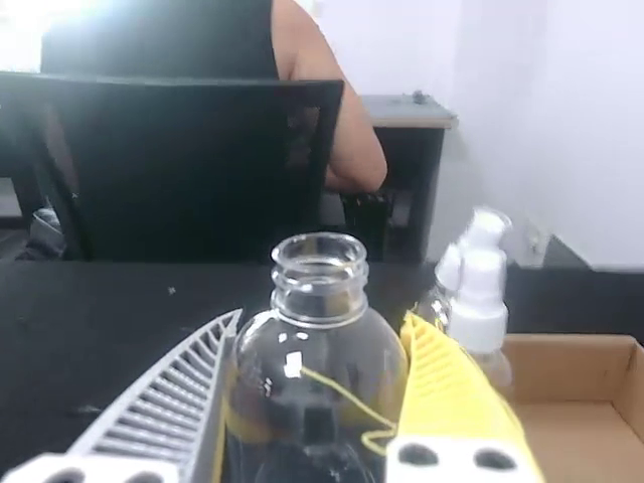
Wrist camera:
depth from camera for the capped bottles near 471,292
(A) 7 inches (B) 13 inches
A
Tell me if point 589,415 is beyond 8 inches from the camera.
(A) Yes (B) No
A
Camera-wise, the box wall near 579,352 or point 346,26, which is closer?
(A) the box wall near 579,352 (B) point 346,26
A
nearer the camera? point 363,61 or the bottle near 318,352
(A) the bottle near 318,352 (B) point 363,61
A
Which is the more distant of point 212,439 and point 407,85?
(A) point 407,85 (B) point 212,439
A
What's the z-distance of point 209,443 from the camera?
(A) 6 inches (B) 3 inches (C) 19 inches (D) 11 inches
B
